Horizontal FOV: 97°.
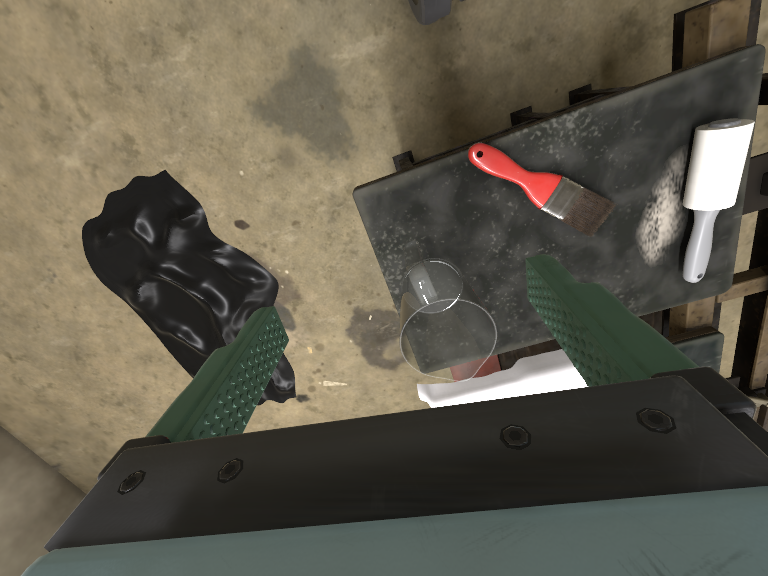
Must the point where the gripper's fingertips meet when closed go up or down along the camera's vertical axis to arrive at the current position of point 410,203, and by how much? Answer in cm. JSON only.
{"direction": "up", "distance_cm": 12.7}

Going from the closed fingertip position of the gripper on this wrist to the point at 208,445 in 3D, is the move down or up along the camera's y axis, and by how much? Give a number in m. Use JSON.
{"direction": "down", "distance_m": 0.026}

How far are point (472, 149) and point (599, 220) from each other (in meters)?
0.214

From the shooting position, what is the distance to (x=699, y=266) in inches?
19.41

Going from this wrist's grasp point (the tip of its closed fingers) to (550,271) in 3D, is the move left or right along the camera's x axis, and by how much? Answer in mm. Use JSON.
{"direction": "right", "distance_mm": 54}

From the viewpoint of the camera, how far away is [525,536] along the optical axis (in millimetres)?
42

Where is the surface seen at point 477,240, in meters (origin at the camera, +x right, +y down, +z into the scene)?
(0.140, -0.071, 0.510)

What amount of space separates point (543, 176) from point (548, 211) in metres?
0.049

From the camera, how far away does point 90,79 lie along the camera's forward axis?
42.26 inches

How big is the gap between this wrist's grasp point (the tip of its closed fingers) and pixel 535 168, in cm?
40.7

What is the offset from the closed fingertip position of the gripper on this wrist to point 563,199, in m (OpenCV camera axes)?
(0.240, -0.128, 0.314)

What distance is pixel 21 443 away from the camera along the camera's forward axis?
6.048ft

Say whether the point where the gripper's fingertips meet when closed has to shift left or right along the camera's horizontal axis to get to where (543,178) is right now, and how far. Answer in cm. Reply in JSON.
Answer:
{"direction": "right", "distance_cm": 20.8}

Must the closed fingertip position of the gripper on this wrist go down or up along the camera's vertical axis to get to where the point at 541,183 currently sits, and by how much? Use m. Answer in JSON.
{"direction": "up", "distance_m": 0.147}

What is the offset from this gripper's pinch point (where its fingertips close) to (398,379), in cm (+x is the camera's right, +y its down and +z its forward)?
(6.5, 44.1, 150.8)

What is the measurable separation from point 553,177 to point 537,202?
0.036 m

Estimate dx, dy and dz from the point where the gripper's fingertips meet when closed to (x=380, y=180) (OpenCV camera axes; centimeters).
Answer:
(-1.1, -15.5, 31.9)

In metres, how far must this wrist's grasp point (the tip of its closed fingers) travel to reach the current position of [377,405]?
1.696

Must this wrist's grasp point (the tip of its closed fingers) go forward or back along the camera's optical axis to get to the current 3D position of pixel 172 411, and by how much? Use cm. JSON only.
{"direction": "back", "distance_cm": 5.0}

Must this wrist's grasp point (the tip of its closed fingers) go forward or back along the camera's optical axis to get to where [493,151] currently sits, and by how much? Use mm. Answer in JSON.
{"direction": "forward", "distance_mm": 288}
